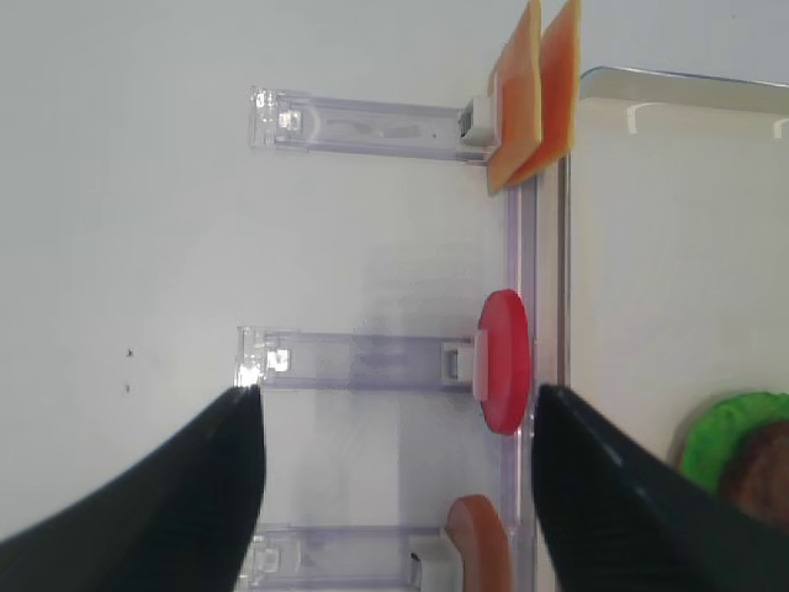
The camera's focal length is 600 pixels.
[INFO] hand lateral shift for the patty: Right by 8.3 inches
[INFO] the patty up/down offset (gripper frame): Down by 6.9 inches
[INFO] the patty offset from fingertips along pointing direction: 7.2 inches
